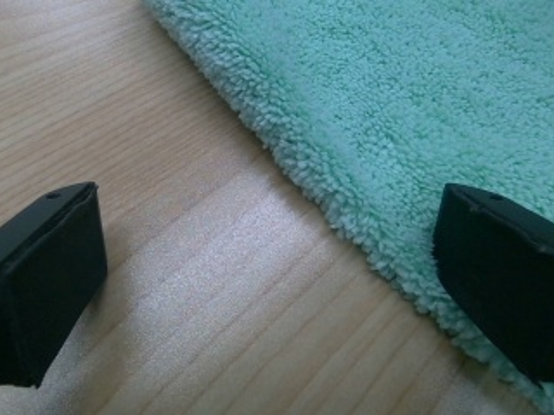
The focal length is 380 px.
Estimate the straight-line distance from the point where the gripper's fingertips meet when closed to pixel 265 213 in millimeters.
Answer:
7

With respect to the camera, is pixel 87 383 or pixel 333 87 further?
pixel 333 87

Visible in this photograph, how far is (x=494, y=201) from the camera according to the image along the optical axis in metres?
0.083

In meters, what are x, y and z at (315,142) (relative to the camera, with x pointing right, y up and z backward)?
(0.010, 0.017, -0.100)

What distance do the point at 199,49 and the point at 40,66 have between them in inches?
2.31

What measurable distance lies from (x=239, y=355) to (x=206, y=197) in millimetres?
43

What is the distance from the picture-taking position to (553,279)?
6.5 centimetres

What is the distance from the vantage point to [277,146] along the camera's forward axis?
10.2 centimetres

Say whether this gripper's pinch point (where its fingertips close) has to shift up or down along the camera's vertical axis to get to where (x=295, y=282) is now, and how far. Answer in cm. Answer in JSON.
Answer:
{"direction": "down", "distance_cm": 1.8}

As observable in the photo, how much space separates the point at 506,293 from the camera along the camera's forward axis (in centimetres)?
7.4

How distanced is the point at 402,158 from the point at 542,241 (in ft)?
0.138

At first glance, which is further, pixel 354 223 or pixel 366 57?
pixel 366 57

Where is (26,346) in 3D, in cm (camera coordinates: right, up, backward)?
(-4.2, -2.3, -5.9)

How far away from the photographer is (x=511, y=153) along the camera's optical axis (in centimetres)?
11.0

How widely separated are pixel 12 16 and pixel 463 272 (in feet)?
0.541

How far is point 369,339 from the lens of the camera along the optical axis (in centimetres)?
9.5

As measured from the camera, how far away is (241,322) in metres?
0.094

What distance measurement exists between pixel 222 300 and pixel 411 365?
0.049 metres

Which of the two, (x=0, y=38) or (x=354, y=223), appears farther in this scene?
(x=0, y=38)

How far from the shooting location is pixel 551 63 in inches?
5.09

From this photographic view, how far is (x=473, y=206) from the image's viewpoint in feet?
0.268

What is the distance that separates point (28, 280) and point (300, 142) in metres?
0.069

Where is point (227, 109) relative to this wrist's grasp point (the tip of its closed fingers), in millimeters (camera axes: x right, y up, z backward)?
(-16, 33, -8)

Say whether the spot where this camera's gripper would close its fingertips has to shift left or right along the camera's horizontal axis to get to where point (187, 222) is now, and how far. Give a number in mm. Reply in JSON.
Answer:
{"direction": "left", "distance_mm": 25}

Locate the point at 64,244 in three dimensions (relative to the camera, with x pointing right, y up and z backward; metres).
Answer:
(-0.041, -0.007, -0.070)
